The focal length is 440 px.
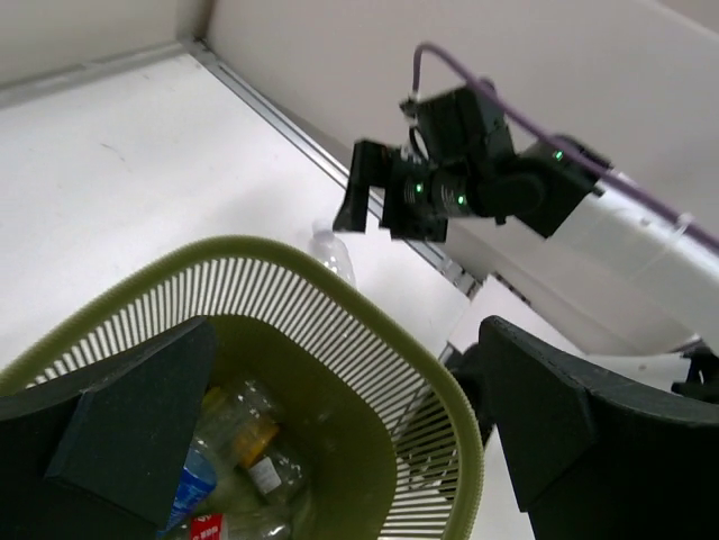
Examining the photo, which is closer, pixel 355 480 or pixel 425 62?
pixel 355 480

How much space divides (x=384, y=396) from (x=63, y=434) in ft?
1.00

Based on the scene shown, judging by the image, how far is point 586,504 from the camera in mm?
79

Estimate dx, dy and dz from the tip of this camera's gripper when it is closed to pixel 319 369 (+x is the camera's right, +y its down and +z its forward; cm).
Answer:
(-3.3, 6.8, 25.1)

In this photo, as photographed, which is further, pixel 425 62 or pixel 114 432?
pixel 425 62

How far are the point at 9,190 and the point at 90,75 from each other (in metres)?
0.26

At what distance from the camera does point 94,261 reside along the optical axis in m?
0.55

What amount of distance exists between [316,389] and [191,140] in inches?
19.54

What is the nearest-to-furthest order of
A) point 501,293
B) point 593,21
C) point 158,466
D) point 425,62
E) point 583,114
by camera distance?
point 158,466, point 593,21, point 583,114, point 425,62, point 501,293

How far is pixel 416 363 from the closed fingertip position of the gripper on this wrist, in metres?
0.19

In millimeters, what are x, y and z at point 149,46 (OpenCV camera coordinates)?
(-386, -415, 788)

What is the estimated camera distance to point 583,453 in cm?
8.0

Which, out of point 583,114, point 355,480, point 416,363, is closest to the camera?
point 416,363

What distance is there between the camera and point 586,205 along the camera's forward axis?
33.8cm

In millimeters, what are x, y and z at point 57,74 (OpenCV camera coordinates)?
(-472, -311, 673)

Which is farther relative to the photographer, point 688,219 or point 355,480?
point 355,480

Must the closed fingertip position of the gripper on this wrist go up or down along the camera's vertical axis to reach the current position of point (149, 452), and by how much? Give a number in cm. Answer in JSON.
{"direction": "down", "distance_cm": 2.6}

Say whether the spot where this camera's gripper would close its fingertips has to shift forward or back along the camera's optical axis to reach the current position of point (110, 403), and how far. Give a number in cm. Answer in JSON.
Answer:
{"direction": "back", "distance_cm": 6.0}

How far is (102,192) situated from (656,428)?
26.98 inches

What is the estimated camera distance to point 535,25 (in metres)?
0.59

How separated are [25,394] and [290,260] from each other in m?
0.24

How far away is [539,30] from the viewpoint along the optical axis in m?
0.59

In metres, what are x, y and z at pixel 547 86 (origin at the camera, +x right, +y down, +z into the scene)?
(0.263, -0.270, 0.621)

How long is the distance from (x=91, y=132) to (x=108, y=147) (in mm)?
37

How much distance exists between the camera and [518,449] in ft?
0.38

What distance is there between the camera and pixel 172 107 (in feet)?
2.39

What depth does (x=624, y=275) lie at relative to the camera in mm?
351
